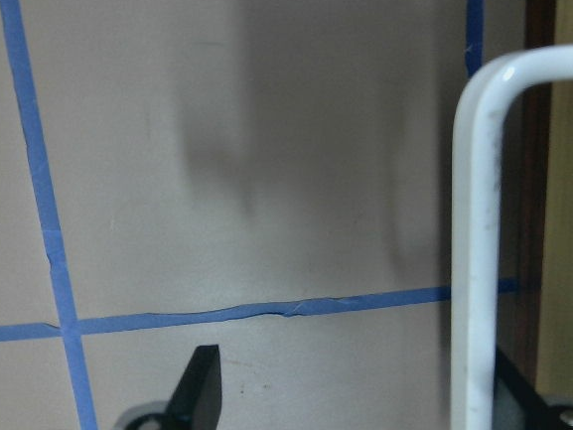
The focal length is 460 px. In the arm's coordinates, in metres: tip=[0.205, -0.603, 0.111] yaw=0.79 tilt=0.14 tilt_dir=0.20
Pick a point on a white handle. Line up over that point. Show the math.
White handle: pixel (498, 82)
Spot straight below the gripper: (305, 252)
Error right in the image ≈ 0.049 m
Error up in the image ≈ 0.092 m
Image right, in the arm's axes = (cos(yaw), sin(yaw)) = (cos(0.79), sin(0.79)) = (0.704, 0.710)
Image up, in the arm's axes = (-sin(yaw), cos(yaw)) = (-0.710, 0.704)
Move = error right × image right + error up × image up = 0.049 × (0.704, 0.710) + 0.092 × (-0.710, 0.704) = (-0.031, 0.100) m
New position = tip + move = (0.205, -0.603) + (-0.031, 0.100) = (0.174, -0.503) m
Distance to move = √((-0.031)² + 0.100²) = 0.105 m
Lined up already (within 0.02 m)? 0.105 ≥ 0.02, so no
